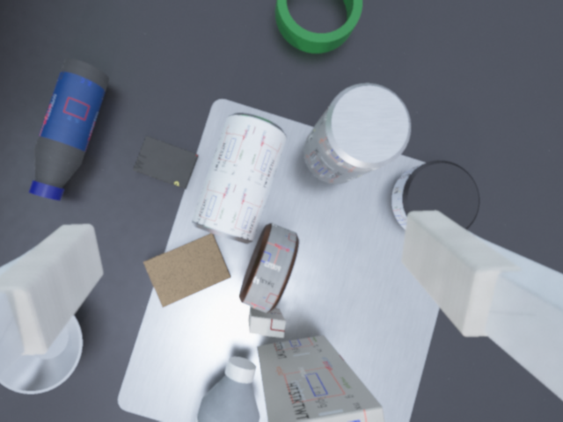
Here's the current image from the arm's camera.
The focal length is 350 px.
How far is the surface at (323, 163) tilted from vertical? 0°
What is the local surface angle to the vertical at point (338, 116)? 90°
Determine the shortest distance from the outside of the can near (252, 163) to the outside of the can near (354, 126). 0.9 inches
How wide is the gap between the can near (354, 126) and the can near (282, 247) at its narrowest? 2.7 inches
